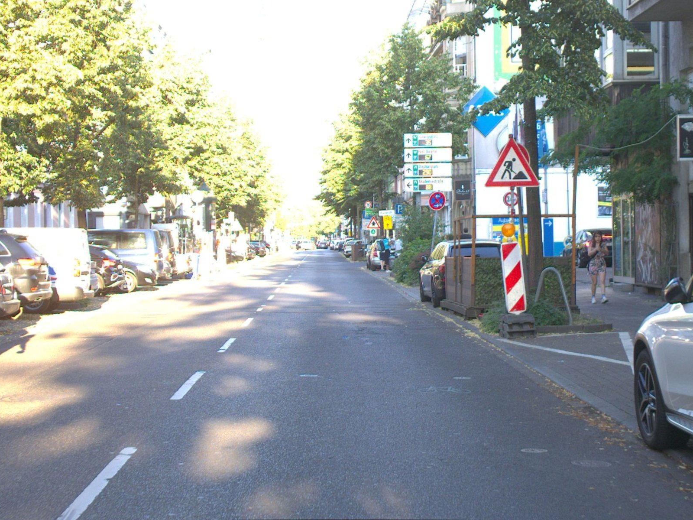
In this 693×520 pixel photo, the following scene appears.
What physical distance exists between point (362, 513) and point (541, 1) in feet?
51.2

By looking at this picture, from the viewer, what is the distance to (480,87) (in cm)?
5743

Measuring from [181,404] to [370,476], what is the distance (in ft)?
13.8

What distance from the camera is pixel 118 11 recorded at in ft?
110

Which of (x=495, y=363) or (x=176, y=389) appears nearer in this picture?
(x=176, y=389)

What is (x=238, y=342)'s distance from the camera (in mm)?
22143

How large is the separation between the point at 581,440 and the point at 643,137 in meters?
19.7

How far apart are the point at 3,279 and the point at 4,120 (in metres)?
11.8

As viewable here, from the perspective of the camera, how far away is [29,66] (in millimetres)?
32183

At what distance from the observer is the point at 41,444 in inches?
433

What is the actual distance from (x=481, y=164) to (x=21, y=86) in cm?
3915

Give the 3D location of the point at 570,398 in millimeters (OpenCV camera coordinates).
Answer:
(2165, 1334, 14367)

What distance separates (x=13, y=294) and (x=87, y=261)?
25.4 feet

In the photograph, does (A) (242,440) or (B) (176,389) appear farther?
(B) (176,389)

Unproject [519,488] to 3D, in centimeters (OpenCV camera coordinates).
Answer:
(108, 142, 926)

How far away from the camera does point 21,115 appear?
32848 mm

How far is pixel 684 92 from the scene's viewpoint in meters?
28.7

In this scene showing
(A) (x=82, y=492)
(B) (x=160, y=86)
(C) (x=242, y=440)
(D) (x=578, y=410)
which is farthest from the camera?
(B) (x=160, y=86)

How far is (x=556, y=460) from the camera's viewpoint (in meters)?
10.2

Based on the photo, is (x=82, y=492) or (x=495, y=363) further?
(x=495, y=363)

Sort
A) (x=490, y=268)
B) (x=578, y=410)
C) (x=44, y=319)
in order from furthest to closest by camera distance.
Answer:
(x=44, y=319) > (x=490, y=268) > (x=578, y=410)

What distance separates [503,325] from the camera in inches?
931

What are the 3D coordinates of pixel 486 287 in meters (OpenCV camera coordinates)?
(2.51, 0.48, 26.70)
